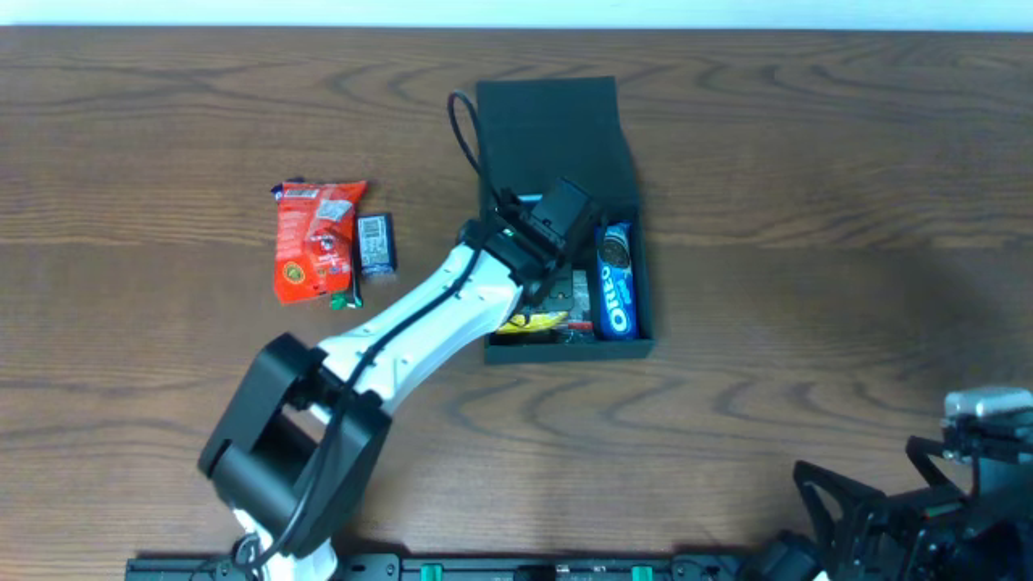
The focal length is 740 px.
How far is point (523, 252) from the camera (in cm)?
60.2
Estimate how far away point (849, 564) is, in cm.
43.3
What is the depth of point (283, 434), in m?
0.48
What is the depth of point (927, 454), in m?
0.52
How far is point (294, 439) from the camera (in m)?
0.48
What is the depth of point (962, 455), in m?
0.49
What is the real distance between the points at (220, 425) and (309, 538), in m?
0.09
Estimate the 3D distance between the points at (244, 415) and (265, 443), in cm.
2.6
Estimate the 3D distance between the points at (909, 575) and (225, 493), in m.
0.42
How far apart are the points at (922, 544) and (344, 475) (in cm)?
33.1
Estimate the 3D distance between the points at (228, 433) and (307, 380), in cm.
5.7
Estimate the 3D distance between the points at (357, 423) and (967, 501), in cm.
35.7
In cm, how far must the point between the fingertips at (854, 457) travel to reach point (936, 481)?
5.7
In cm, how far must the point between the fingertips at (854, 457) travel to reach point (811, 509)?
6.1
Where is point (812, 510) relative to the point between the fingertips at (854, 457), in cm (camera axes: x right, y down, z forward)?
-4.4, 2.7, -3.6
